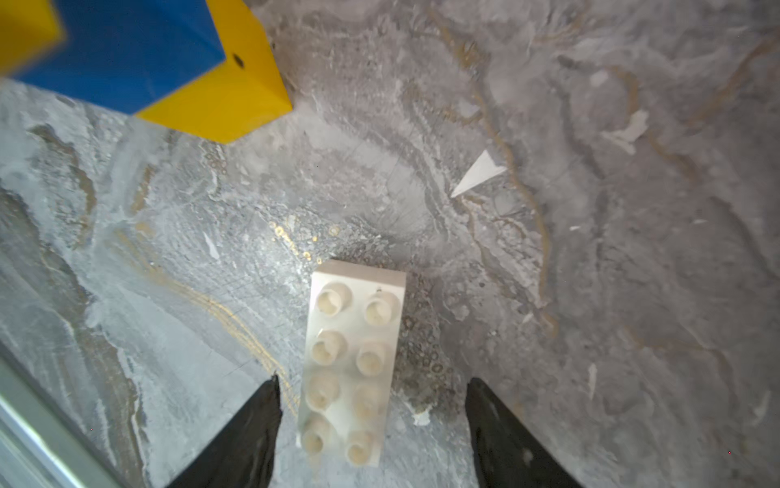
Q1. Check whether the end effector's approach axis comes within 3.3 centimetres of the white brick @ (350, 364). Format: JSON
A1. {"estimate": true}

